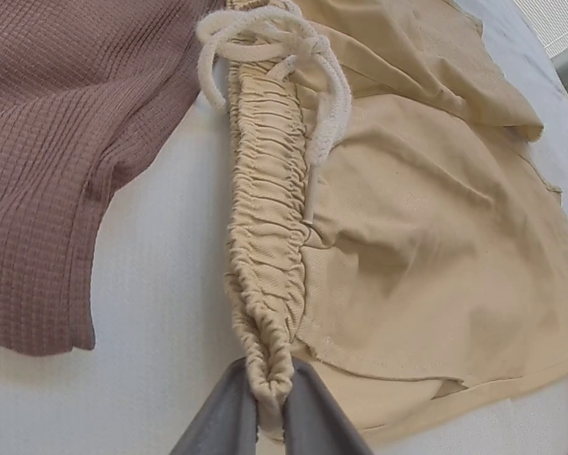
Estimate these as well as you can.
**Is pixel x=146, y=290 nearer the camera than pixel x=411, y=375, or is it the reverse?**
pixel x=146, y=290

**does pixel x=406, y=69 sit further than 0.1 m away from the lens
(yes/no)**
Yes

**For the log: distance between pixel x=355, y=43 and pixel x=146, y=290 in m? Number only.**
0.166

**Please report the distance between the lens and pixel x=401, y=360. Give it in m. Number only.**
0.151

